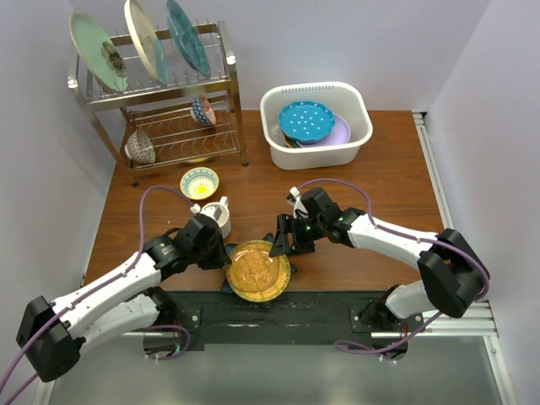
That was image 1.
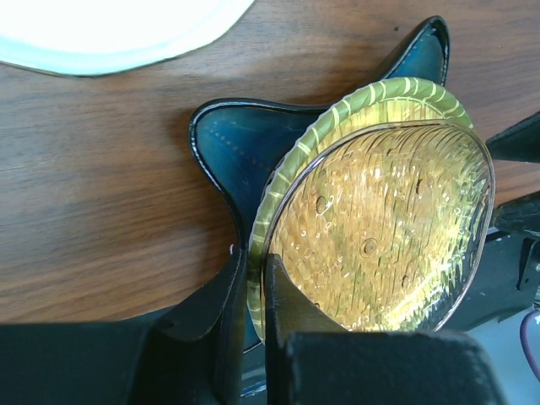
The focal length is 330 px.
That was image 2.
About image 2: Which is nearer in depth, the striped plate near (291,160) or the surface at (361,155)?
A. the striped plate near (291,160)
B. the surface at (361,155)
A
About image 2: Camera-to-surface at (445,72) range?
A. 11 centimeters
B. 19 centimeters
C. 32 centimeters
B
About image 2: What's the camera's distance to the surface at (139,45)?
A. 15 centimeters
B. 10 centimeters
A
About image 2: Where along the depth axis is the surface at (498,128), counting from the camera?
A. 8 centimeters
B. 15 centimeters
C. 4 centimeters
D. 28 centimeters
D
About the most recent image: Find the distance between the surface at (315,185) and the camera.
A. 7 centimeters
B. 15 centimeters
B
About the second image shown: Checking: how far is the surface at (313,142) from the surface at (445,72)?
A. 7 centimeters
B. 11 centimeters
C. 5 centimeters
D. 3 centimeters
B
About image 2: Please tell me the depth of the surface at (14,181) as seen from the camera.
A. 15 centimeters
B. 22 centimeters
A
